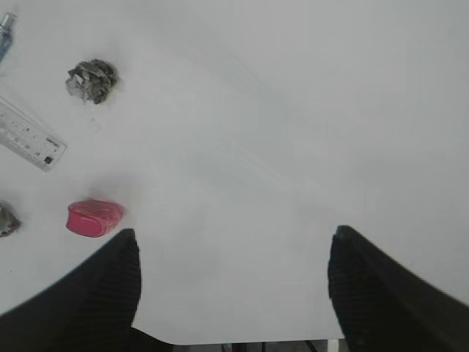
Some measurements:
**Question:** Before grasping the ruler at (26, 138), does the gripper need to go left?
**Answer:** Yes.

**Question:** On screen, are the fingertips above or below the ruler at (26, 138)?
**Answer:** Below.

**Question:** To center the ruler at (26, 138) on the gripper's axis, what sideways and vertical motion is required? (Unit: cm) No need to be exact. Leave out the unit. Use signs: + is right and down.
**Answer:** [-17, 4]

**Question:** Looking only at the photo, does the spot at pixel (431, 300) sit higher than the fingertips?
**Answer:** No.

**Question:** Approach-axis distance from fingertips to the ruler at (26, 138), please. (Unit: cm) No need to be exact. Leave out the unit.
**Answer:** 20

